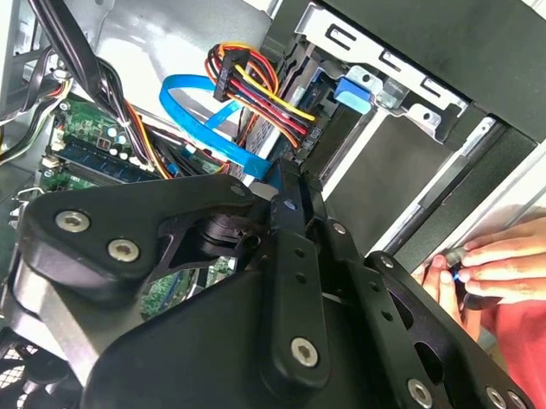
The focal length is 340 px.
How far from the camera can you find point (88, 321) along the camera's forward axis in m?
0.064

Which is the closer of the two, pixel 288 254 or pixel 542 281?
pixel 288 254

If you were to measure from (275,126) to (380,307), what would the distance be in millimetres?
104

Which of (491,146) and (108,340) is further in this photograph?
(491,146)

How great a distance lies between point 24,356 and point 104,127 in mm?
236

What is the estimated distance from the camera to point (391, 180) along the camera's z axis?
0.759ft

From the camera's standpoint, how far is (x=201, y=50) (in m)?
0.288

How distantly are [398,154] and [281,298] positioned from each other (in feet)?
0.632

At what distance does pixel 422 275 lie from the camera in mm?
421

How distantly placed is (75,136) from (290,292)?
303mm

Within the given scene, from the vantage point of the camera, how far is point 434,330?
0.319 ft

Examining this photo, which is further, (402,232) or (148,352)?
(402,232)

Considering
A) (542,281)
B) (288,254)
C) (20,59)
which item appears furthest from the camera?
(542,281)

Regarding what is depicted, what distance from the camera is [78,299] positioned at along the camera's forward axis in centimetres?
6.6

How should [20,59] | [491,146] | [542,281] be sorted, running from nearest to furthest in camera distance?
[491,146], [20,59], [542,281]

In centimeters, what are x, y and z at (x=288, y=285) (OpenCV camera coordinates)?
(0.4, 1.8, 7.6)

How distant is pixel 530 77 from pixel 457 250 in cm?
31.9

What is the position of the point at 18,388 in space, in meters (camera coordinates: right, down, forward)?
(-0.229, 0.166, 0.305)

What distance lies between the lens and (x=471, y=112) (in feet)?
0.494

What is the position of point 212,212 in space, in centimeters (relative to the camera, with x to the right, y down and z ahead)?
(-1.8, 0.2, 10.0)

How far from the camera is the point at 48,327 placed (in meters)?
0.069

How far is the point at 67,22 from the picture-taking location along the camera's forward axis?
0.163 meters

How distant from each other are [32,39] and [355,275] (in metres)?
0.306
